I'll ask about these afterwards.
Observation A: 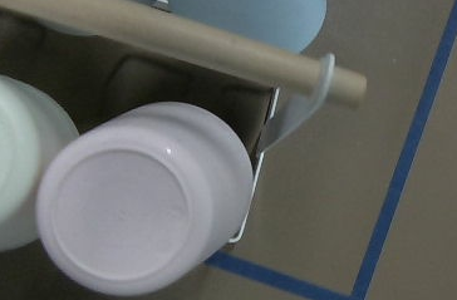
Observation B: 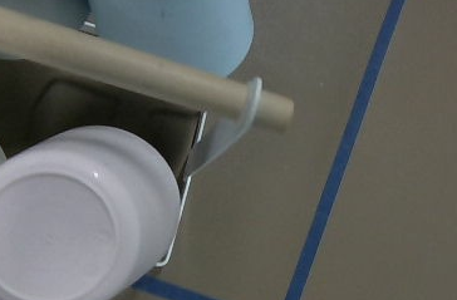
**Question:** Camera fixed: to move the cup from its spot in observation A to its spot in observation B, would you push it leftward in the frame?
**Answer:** yes

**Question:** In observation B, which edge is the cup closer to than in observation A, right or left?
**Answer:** left

